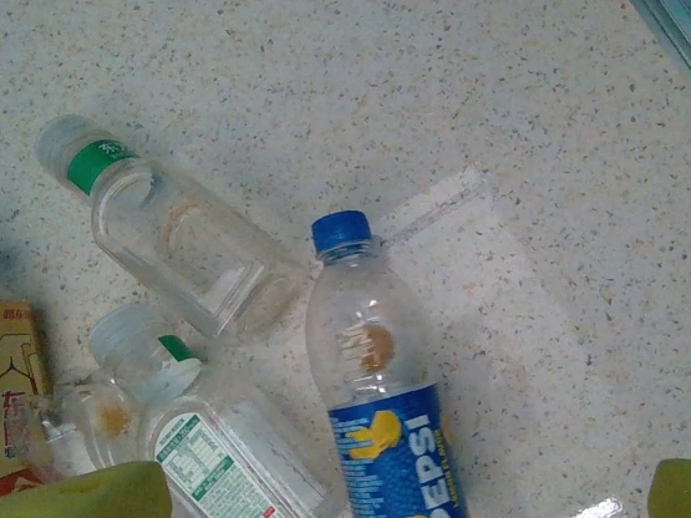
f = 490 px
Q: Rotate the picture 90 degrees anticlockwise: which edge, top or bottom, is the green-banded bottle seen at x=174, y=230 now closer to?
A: Bottom
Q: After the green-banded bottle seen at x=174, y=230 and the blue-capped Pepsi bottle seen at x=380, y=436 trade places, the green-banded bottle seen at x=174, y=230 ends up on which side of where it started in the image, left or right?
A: Right
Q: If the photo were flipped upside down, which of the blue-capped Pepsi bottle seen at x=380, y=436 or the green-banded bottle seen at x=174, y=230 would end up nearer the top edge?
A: The blue-capped Pepsi bottle
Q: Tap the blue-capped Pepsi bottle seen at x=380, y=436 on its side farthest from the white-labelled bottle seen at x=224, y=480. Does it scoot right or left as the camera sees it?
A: Left
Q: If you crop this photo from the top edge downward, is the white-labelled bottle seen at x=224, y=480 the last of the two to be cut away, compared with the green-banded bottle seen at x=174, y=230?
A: Yes
